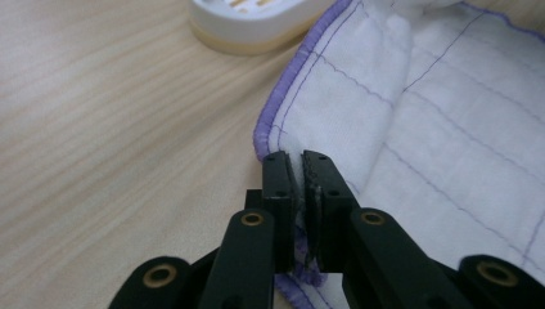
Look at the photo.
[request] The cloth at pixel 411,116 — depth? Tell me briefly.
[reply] About 15.5 centimetres.
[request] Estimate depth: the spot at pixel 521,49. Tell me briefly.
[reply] Close to 20.0 centimetres.
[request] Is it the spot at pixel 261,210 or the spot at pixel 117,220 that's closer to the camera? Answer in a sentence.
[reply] The spot at pixel 261,210 is nearer the lens.
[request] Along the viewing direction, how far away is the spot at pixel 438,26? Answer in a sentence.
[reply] It's 20.1 centimetres away.
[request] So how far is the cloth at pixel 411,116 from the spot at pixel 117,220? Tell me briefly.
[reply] roughly 15.6 centimetres
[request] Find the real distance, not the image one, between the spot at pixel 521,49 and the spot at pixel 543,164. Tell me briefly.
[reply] About 10.6 centimetres apart.
